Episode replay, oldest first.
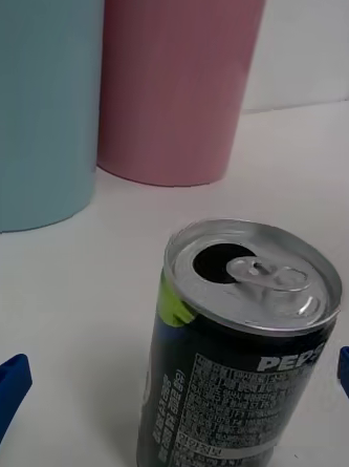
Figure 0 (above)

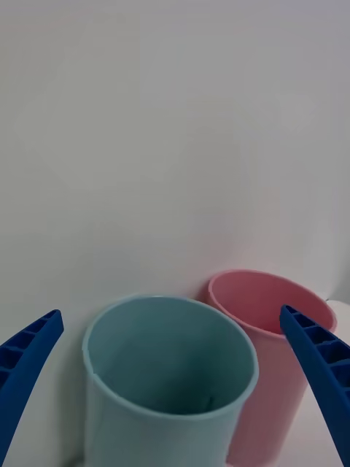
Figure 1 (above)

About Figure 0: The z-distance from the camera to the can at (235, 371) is 0.11 m.
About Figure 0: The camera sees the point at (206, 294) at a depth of 0.11 m.
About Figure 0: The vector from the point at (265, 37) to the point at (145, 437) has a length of 0.58 m.
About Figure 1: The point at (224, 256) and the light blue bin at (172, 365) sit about 0.17 m from each other.
